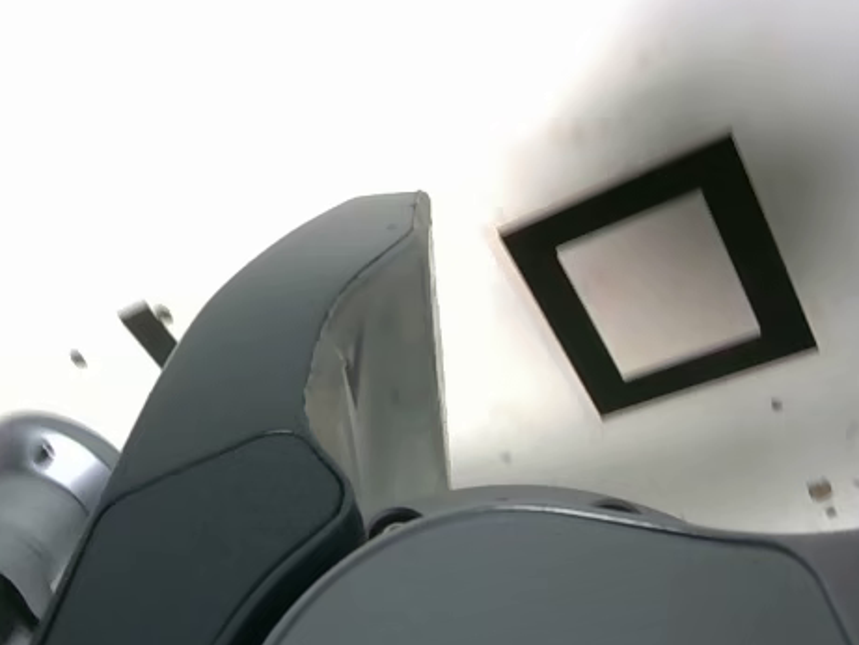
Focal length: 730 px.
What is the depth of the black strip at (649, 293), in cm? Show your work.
Real size: about 9.6 cm
Edges: (555, 334), (773, 241)
Size in the image = sqrt((773 - 555)^2 + (334 - 241)^2) = 237 px
Distance = focal length * real size / size in the image = 730 * 9.6 / 237 = 29.6 cm
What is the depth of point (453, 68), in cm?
27.4
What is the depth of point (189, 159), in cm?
31.2
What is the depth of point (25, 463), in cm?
39.2
